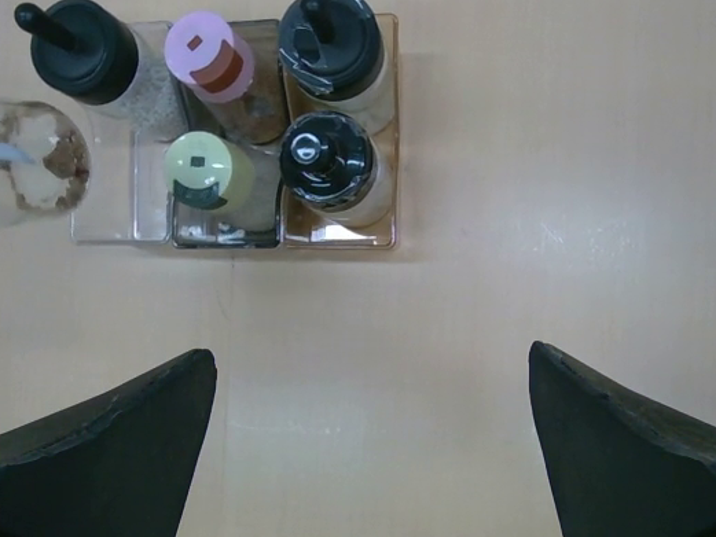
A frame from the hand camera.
1. What is the depth value of the pink-capped jar near (209,56)?
It's about 34.2 cm away.
2. Please report the distance between the lens and the yellow-green-capped jar near (204,165).
Maybe 33.8 cm.
3. depth check: the spot at (275,338) vs the spot at (66,180), which is farther
I think the spot at (275,338).
4. Need depth of the spot at (620,295) from the camera.
39.5 cm or so.
5. Along the viewing direction, how far away is the spot at (483,192)?
41.7 cm, roughly.
6. am i right that the spot at (645,504) is further from camera than the spot at (377,430)
no
